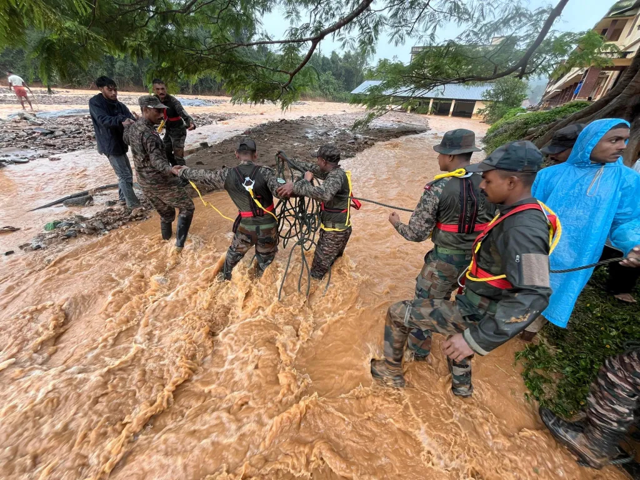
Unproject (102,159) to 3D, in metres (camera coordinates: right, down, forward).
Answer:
(-6.95, -2.59, 8.82)

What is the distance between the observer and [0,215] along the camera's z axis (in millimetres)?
5379

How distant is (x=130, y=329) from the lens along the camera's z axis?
3.15 meters

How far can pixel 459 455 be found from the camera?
2.13m

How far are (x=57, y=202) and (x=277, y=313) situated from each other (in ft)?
19.2

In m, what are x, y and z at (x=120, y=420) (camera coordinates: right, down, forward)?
(-1.65, 1.49, 2.27)

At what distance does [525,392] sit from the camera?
2535 mm

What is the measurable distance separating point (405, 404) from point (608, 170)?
255 centimetres

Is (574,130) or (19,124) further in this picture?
(19,124)

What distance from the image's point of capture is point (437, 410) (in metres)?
2.42

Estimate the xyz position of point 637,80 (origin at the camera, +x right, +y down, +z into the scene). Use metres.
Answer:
(6.16, -3.08, 5.34)

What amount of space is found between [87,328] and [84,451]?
1.53 metres

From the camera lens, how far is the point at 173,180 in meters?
4.12

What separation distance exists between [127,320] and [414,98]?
8.55 meters

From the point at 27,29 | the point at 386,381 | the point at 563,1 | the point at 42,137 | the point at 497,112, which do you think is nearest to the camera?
the point at 386,381

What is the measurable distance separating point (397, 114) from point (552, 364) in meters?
28.8

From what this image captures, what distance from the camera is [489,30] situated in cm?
605

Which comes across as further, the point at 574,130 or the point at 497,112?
the point at 497,112

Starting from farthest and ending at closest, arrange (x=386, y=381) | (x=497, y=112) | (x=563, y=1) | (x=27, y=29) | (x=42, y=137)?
(x=497, y=112)
(x=42, y=137)
(x=563, y=1)
(x=27, y=29)
(x=386, y=381)

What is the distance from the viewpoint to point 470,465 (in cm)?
208

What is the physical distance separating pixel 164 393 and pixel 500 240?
2.95 meters

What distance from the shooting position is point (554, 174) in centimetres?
249
